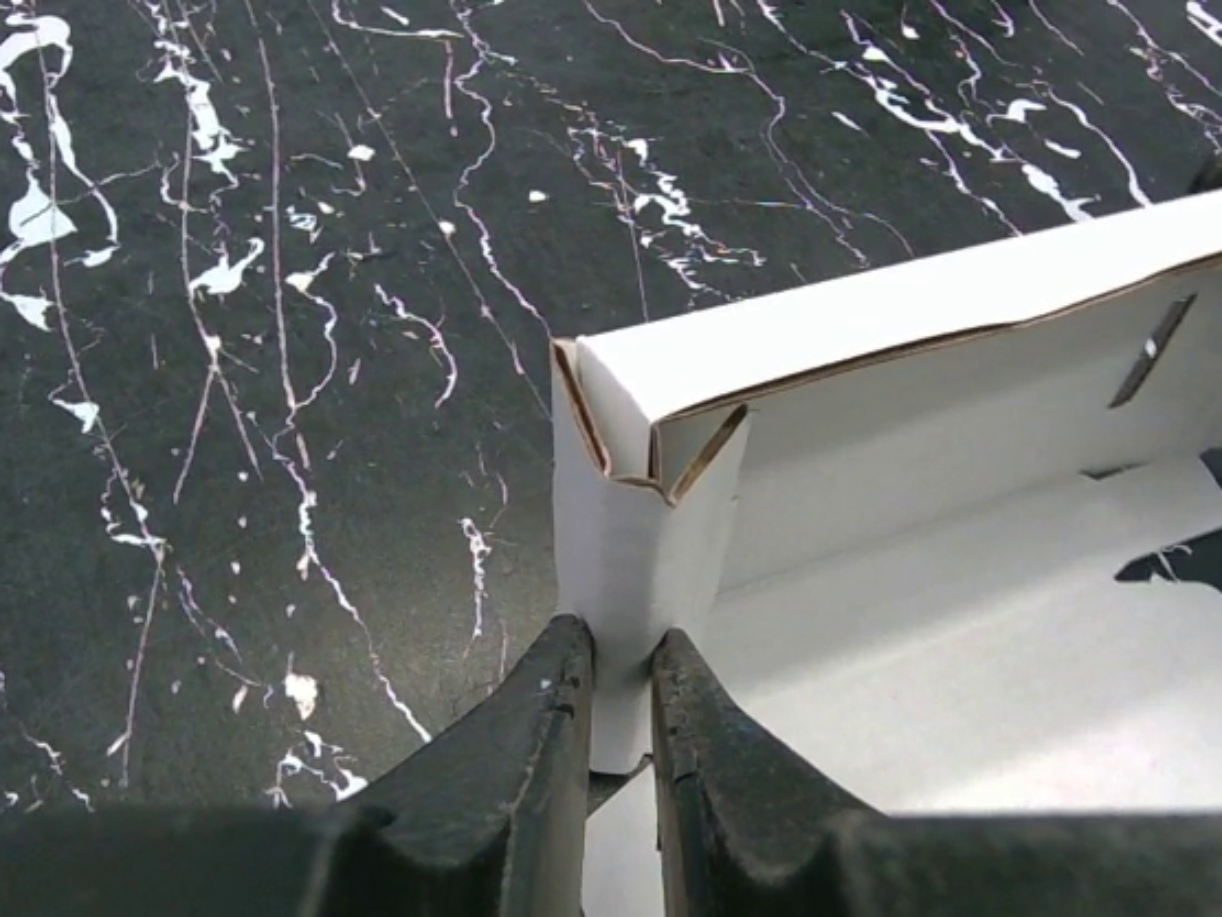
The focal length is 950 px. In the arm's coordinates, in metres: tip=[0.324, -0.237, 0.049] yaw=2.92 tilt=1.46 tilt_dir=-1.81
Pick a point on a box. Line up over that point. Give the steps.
Box: pixel (954, 660)
Spot straight below the gripper: (620, 649)
Gap right in the picture ≈ 0.072 m
Gap up in the picture ≈ 0.017 m
Picture right, in the arm's axes = (cos(yaw), sin(yaw)) = (cos(2.92), sin(2.92)) = (-0.976, 0.220)
Picture up, in the arm's axes = (-sin(yaw), cos(yaw)) = (-0.220, -0.976)
Move = gap right × picture right + gap up × picture up = 0.072 × (-0.976, 0.220) + 0.017 × (-0.220, -0.976) = (-0.074, -0.001) m
Target = tip + move = (0.324, -0.237) + (-0.074, -0.001) = (0.250, -0.238) m
Distance to move = √((-0.074)² + (-0.001)²) = 0.074 m
Lined up to begin with (within 0.02 m)? 0.074 ≥ 0.02, so no
